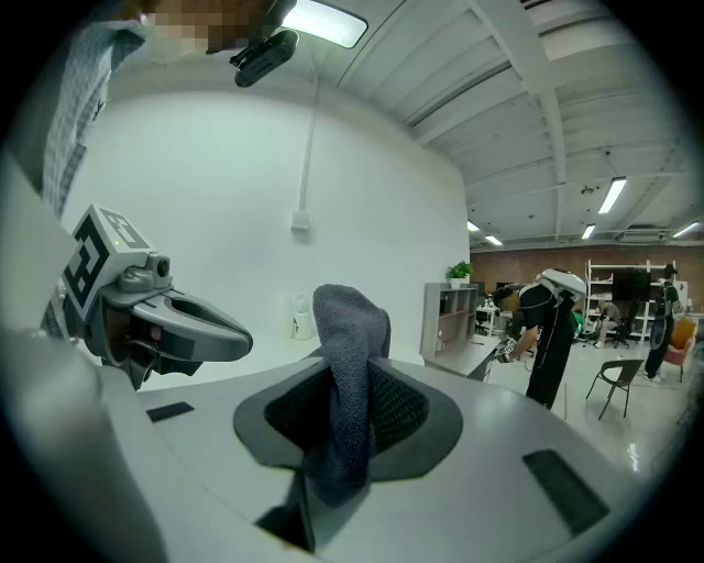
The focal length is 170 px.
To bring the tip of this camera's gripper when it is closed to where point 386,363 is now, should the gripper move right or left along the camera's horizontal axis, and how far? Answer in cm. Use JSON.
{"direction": "right", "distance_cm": 2.8}

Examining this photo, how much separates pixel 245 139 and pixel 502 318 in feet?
14.861

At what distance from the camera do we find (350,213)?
967mm

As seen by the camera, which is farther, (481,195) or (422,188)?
(481,195)

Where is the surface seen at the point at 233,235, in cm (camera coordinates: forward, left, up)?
(67.0, 55.6, 20.4)

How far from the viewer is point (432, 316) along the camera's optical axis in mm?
1250

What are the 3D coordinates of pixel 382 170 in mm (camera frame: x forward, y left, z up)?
(1080, -219, 795)

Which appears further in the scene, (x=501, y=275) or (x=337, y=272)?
(x=501, y=275)

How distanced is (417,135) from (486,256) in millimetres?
4560

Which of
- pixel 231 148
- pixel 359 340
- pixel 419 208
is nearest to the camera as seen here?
pixel 359 340

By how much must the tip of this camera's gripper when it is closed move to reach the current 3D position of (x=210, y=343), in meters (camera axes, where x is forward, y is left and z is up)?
(0.000, 0.109, 0.000)

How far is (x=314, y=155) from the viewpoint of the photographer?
83.5cm

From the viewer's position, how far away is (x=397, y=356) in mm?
624

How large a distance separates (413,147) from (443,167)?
0.541 meters

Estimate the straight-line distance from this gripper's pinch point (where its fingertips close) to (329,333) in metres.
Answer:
0.018

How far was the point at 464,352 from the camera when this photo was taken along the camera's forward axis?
1.256 m

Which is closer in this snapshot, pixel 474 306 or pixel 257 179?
pixel 257 179

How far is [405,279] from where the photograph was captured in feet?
3.975

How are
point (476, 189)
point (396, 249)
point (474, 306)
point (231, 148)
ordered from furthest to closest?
point (476, 189)
point (474, 306)
point (396, 249)
point (231, 148)

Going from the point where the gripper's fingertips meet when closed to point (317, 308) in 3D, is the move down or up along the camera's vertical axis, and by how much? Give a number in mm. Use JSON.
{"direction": "up", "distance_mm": 30}

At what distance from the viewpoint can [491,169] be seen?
1644 mm

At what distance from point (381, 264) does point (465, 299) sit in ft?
3.662

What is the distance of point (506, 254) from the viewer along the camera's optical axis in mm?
3648

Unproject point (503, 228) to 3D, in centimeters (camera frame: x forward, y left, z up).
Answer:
(337.0, -396.9, 134.8)

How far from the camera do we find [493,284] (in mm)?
3970

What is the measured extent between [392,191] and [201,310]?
1.284 metres

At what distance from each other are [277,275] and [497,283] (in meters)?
5.473
